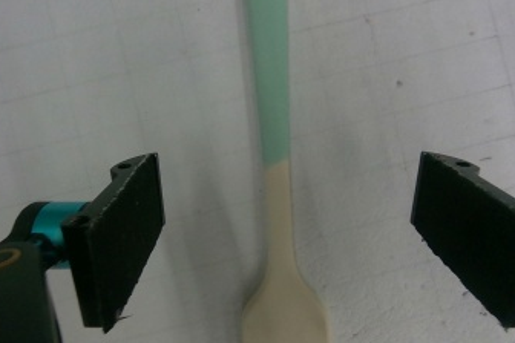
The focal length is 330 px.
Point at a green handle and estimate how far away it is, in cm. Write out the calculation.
Position in the image: (273, 23)
Opposite edges: (254, 71), (286, 69)
Span in the image = sqrt((286 - 254)^2 + (71 - 69)^2) = 32 px
True span: about 1.2 cm
Distance from the camera = focal length * true span / span in the image = 330 * 1.2 / 32 = 12.4 cm
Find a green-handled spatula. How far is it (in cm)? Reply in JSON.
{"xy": [285, 316], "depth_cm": 12.6}
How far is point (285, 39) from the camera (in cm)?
12.7
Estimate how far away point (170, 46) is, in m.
0.126
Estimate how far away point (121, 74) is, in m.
0.125
